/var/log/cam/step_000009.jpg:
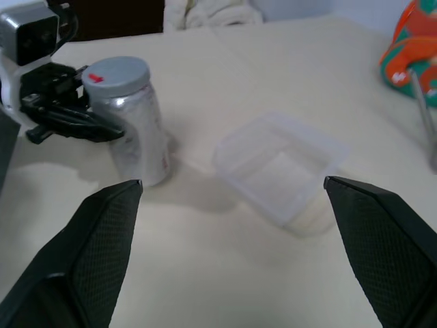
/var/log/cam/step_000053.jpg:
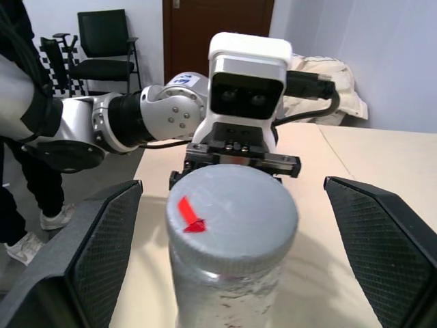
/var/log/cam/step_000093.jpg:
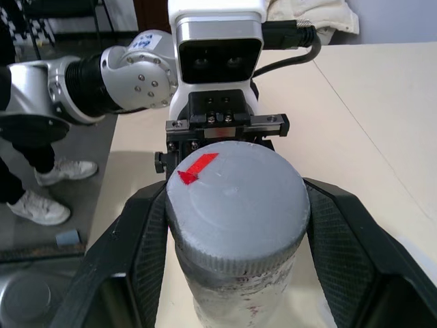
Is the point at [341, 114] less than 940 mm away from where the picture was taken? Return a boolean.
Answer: True
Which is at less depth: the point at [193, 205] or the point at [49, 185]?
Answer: The point at [193, 205]
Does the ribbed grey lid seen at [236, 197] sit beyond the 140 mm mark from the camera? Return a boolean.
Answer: False
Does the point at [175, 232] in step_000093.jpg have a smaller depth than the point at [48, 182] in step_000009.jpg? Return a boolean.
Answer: True
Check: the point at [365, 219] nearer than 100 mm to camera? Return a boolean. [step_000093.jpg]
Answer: True
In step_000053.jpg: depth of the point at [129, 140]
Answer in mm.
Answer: 290 mm
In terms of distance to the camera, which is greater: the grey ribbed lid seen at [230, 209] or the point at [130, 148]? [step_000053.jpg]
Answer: The point at [130, 148]
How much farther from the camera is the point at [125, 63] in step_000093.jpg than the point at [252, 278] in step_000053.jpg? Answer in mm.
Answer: 137 mm
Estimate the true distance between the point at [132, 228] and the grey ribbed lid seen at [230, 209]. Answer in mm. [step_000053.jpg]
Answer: 35 mm
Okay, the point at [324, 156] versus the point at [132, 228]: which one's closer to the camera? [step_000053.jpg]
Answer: The point at [132, 228]
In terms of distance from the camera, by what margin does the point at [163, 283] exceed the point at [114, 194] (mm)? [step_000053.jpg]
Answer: 188 mm
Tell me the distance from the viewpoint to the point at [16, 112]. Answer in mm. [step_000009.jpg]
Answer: 231 mm
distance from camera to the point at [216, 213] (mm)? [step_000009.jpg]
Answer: 268 mm
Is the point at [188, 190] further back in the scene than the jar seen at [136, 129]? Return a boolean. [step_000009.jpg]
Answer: True
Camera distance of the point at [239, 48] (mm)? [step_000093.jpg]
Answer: 130 mm
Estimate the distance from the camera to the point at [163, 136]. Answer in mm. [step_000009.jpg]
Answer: 268 mm
